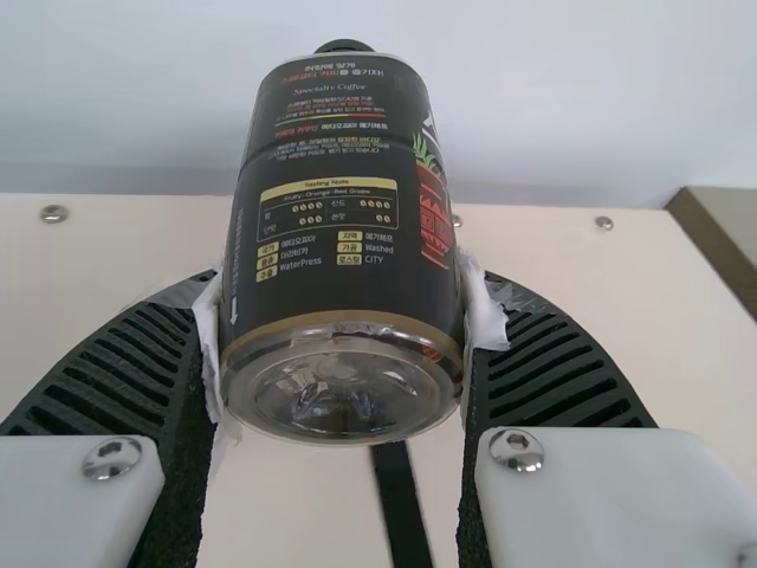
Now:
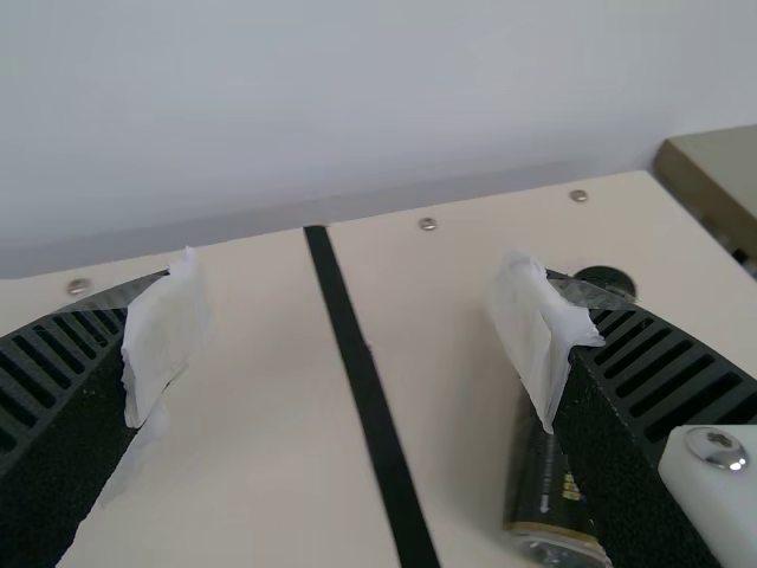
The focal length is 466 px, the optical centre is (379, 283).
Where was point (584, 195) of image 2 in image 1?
[610, 224]
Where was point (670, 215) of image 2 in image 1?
[689, 260]
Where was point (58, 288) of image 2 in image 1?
[26, 211]
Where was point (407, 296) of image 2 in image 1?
hidden
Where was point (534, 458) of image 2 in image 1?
hidden
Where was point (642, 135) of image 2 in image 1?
[664, 177]
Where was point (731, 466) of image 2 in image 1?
on the gripper
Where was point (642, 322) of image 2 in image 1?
on the gripper
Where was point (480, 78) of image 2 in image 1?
[530, 81]
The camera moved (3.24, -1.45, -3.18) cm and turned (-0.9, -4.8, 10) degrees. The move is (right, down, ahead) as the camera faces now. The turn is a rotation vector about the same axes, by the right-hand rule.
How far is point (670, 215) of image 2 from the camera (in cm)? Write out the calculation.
Same point in image 1: (689, 260)
Lens distortion: small
Corrected for the turn = (689, 260) rotated by (0.9, 4.8, -10) degrees = (739, 191)
Parallax in x = 739 - 670 = 69 px
Pixels from centre = 739 - 379 = 360 px
Depth = (focal length * move right - pixels from centre * move ahead) / parallax = (466 * 3.24 - 360 * (-3.18)) / 69 = (1509.84 - (-1144.8)) / 69 = 2654.64 / 69 = 38.5 cm
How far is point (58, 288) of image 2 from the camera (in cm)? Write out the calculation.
Same point in image 1: (26, 211)
Lens distortion: small
Corrected for the turn = (26, 211) rotated by (0.9, 4.8, -10) degrees = (76, 264)
Parallax in y = 264 - 288 = -24 px
Pixels from centre = 264 - 283 = -19 px
Depth = (focal length * move down - pixels from centre * move ahead) / parallax = (466 * (-1.45) - (-19) * (-3.18)) / (-24) = (-675.7 - 60.42) / (-24) = -736.12 / (-24) = 30.7 cm
